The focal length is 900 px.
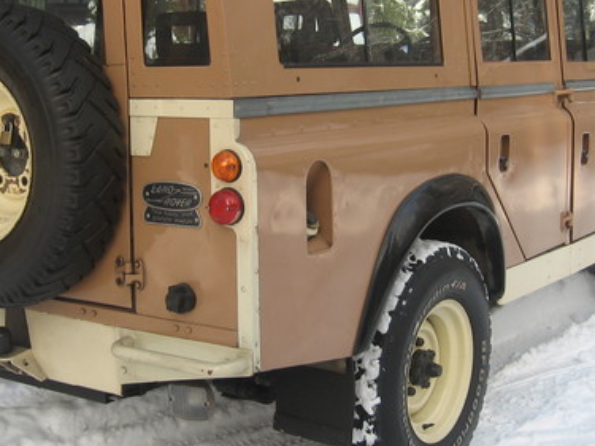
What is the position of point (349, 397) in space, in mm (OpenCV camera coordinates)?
(190, 634, 3320)

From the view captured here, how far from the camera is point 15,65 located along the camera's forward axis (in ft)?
9.46

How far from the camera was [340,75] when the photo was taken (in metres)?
3.30

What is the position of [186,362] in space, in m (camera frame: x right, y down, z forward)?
(-0.36, 0.45, 2.90)

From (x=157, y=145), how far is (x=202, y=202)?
26 cm

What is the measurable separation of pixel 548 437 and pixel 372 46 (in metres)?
1.93

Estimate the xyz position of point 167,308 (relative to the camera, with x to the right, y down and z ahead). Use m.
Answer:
(-0.43, 0.28, 2.96)

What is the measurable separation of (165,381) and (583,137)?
9.81 feet

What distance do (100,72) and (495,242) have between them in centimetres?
203

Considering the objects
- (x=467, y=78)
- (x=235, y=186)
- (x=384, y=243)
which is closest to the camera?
(x=235, y=186)

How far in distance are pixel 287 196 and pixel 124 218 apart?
589 millimetres

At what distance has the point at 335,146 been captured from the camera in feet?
10.2

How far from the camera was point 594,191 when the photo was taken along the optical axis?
17.0ft

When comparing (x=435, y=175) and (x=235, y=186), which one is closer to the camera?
(x=235, y=186)

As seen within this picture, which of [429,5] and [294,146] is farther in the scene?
[429,5]

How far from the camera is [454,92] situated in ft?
13.1

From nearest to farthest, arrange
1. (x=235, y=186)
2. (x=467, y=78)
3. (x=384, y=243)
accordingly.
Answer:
(x=235, y=186), (x=384, y=243), (x=467, y=78)

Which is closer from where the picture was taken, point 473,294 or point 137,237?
point 137,237

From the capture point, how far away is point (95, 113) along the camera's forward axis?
2.89 m

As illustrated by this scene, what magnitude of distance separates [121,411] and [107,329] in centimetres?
137

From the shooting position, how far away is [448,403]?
12.7 ft

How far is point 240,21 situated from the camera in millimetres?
2854

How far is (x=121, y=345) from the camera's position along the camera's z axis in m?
3.09
